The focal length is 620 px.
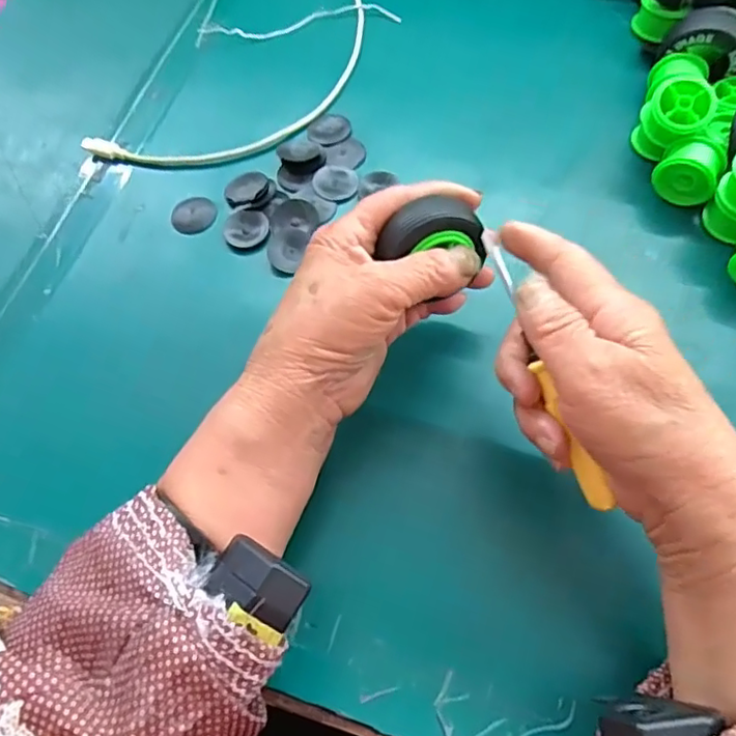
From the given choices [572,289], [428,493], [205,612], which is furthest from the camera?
[428,493]

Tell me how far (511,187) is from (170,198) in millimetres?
211

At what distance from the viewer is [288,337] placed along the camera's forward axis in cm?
25.0

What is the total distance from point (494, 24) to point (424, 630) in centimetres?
41.9

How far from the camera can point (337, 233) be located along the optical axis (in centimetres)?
27.1

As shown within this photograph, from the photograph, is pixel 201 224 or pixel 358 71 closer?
pixel 201 224

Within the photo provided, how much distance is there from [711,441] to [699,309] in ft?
0.513

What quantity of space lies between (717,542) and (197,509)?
0.602 ft

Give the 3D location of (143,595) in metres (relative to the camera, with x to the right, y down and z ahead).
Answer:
(-0.076, 0.078, 0.210)

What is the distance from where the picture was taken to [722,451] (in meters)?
0.201

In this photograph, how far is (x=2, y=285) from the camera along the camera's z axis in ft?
1.199

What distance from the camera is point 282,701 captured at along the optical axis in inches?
10.11

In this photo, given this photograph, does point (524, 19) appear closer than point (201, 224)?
No

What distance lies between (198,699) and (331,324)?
0.450ft

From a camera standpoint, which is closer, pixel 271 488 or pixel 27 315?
pixel 271 488

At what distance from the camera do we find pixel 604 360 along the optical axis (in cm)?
21.3

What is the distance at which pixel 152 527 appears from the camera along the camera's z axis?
8.96 inches

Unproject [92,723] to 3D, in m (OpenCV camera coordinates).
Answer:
(-0.085, 0.109, 0.190)

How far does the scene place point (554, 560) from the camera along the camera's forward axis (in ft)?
0.943

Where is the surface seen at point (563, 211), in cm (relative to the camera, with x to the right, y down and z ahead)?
(11.6, -9.2, 36.5)

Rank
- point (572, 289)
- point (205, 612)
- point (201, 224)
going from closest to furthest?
point (205, 612) < point (572, 289) < point (201, 224)

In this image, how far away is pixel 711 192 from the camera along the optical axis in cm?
34.0

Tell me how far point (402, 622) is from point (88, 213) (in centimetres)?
30.5
